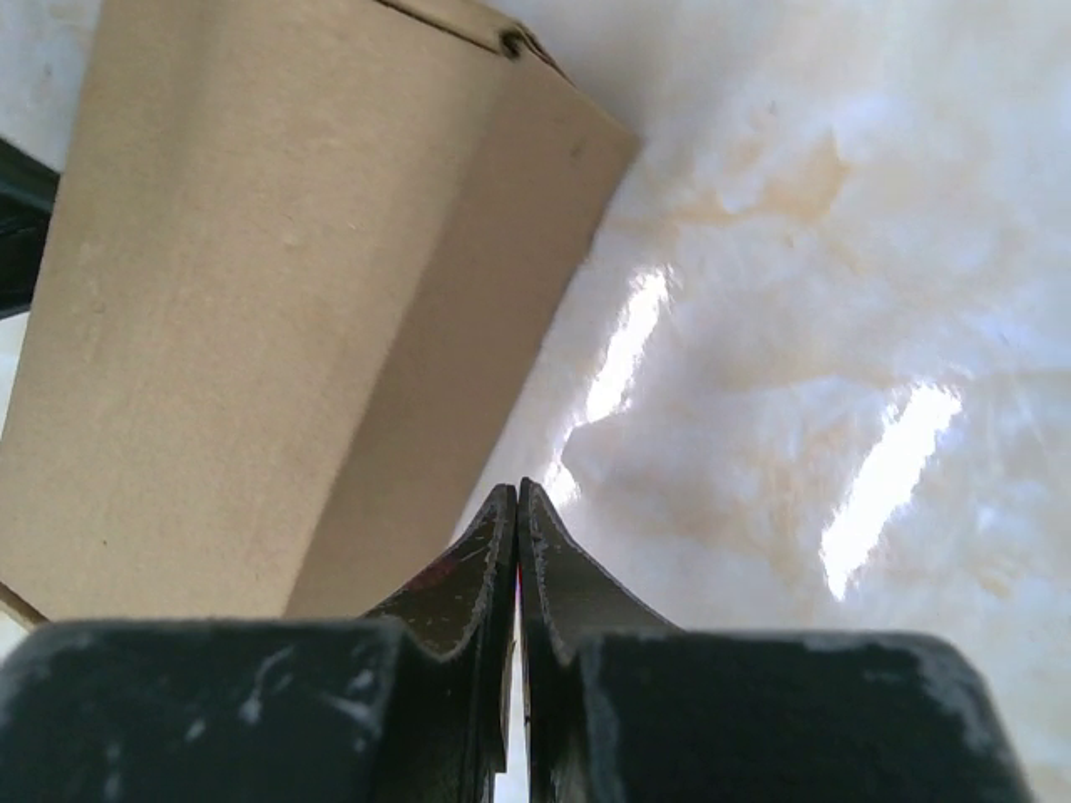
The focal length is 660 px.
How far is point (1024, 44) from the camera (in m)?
0.131
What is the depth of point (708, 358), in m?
0.159
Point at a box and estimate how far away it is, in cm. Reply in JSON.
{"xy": [328, 208], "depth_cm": 12.7}
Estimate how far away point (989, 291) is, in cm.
13.9
